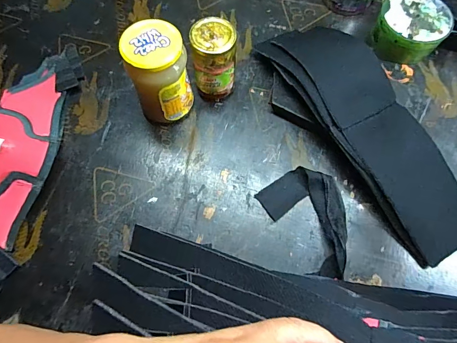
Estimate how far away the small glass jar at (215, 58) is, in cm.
46.2
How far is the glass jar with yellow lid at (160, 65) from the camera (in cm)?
44.1
